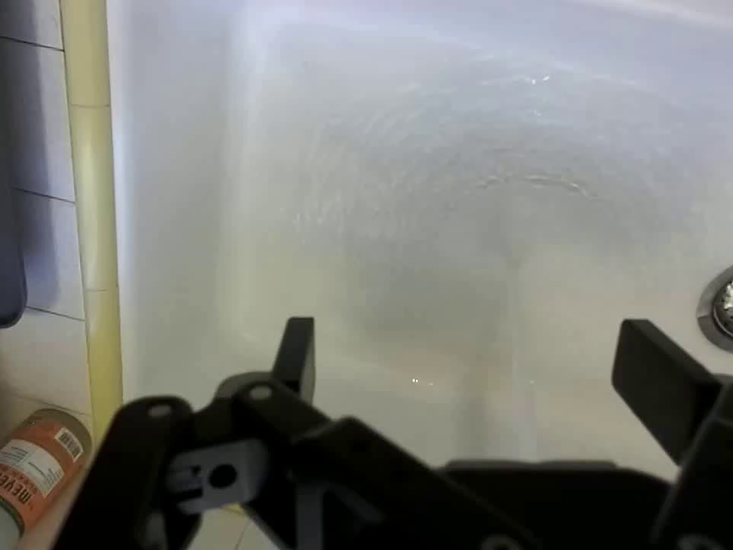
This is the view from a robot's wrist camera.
How far is the spot at (56,369) from where the picture was taken?
Options: 106.0 cm | 222.4 cm | 50.5 cm
Answer: 50.5 cm
How far is the spot at (79,254) from where the picture was taken?
Options: 90.6 cm | 44.4 cm | 21.8 cm
Answer: 44.4 cm
How far is the spot at (582,30) from where the picture was taken?
Options: 79.3 cm | 47.0 cm
Answer: 47.0 cm
How far is the spot at (259,253) from where the picture was taken?
Options: 14.5 cm | 29.8 cm | 61.0 cm
Answer: 61.0 cm
